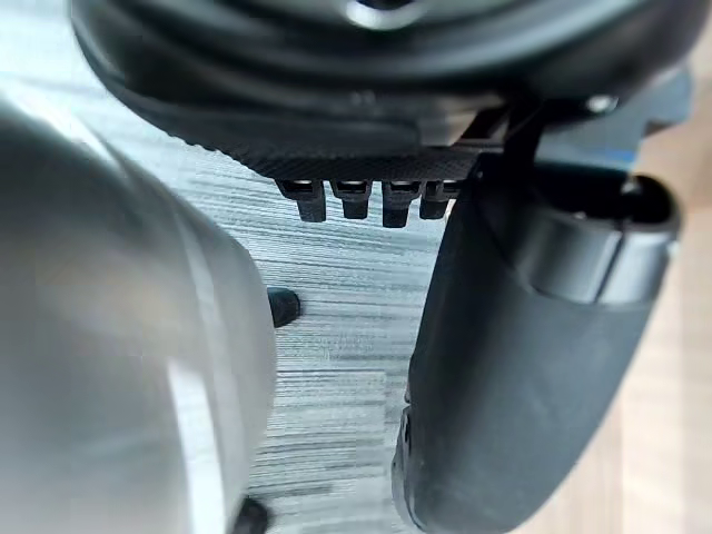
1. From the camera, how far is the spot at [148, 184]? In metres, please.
roughly 0.115 metres
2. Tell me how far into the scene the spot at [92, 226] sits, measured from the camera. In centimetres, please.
roughly 8.9 centimetres
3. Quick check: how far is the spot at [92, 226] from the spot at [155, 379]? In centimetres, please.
roughly 4.6 centimetres
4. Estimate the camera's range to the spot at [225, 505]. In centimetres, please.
roughly 12.2 centimetres
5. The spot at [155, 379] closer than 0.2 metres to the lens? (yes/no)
yes
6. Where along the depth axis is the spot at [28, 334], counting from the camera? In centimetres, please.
roughly 7.1 centimetres
